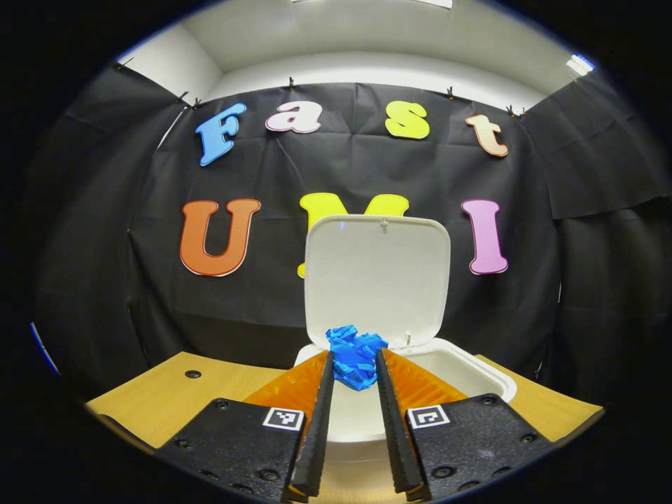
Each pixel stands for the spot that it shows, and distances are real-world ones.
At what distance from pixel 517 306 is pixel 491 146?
2.431 feet

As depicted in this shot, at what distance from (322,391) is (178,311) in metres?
0.76

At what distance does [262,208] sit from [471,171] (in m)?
0.78

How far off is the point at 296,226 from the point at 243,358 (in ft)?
1.65

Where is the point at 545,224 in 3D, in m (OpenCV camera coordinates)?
(0.769, -0.125, 0.548)

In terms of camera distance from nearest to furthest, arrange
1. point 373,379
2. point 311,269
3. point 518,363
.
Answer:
point 373,379, point 311,269, point 518,363

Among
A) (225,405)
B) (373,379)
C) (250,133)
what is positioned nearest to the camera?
(225,405)

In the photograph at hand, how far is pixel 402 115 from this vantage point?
731 mm

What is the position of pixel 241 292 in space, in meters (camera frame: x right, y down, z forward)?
(-0.286, 0.137, 0.624)

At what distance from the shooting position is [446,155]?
28.06 inches

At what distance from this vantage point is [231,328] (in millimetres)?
597

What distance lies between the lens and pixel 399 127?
0.73 meters

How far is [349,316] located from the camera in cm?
26.9

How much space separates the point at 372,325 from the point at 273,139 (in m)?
0.79

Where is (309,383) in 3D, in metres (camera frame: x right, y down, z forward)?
(-0.015, 0.074, 0.093)

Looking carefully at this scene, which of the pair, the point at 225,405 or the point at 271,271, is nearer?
the point at 225,405

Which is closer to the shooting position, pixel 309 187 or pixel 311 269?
pixel 311 269

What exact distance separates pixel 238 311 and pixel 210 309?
4.05 inches

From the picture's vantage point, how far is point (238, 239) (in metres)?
0.67

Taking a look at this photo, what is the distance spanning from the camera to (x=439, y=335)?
666mm

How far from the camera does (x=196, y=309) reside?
0.60 m

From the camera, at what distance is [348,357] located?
0.441 feet

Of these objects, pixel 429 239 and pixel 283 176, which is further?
pixel 283 176
